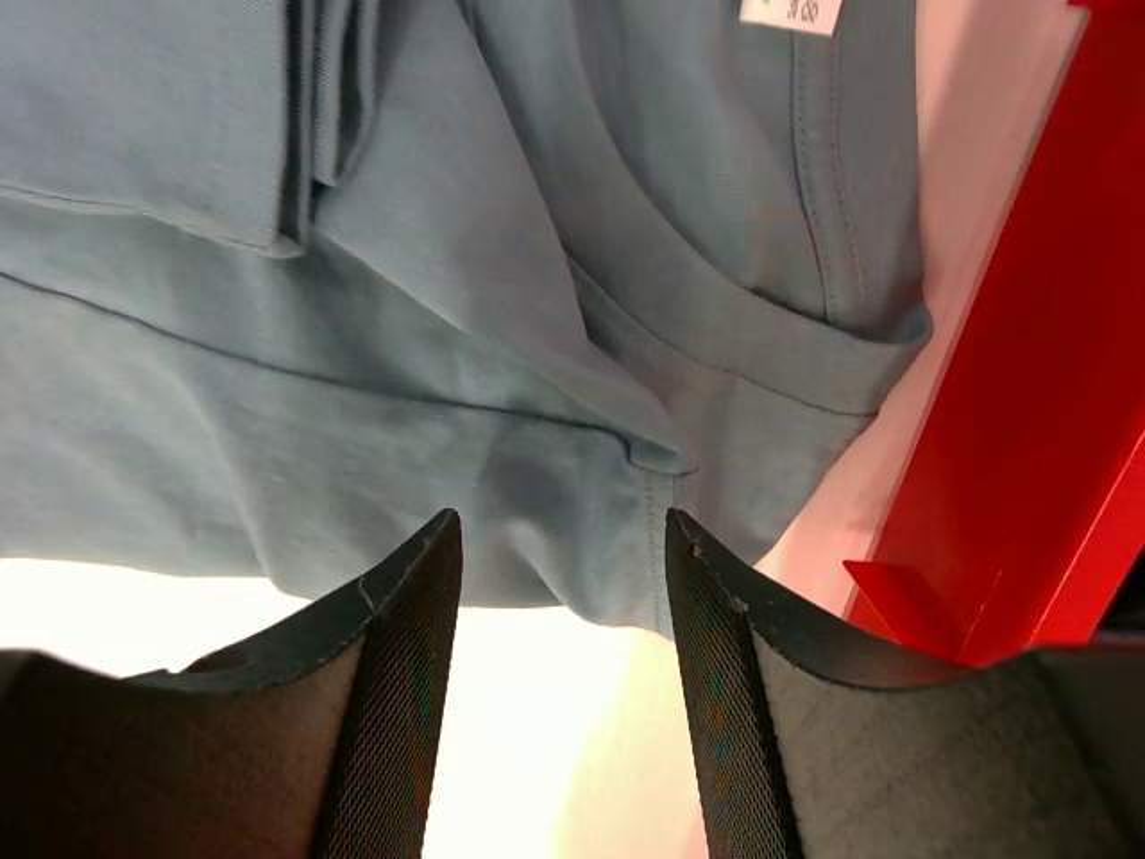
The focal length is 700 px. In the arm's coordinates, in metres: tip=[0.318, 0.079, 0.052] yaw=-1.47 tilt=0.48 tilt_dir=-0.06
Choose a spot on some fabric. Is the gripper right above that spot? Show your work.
Fabric: at (559, 269)
Where the gripper would land: (551, 473)
Gap right in the image ≈ 0.001 m
Gap up in the image ≈ 0.051 m
Image right, in the arm's axes = (cos(yaw), sin(yaw)) = (cos(-1.47), sin(-1.47)) = (0.101, -0.995)
Image up, in the arm's axes = (-sin(yaw), cos(yaw)) = (0.995, 0.101)
Move = gap right × image right + gap up × image up = 0.001 × (0.101, -0.995) + 0.051 × (0.995, 0.101) = (0.051, 0.004) m
Target = tip + move = (0.318, 0.079) + (0.051, 0.004) = (0.369, 0.083) m
Length of the move = √(0.051² + 0.004²) = 0.051 m
Lined up (within 0.02 m)? 0.051 ≥ 0.02, so no
